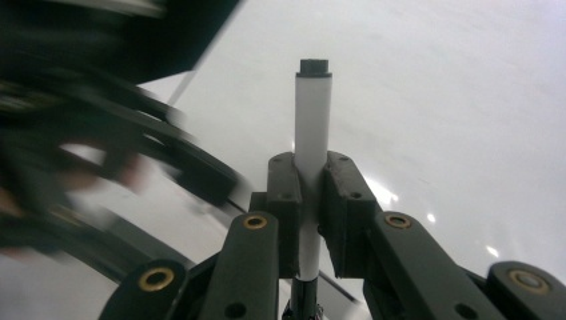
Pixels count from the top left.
Query: Estimate depth: the spot at pixel 537,51.
Result: About 20.1 cm
Query: How far does the spot at pixel 311,198 lie from the point of view of this shot?
Result: About 9.6 cm
Query: How much distance separates the camera from the spot at pixel 256,90?
Result: About 29.0 cm
Query: Is distance camera to the spot at pixel 280,42 smaller than 20 cm?
Result: No
Query: Compared to the spot at pixel 90,230, how much farther from the lens is the spot at pixel 503,140?
Result: About 8.0 cm
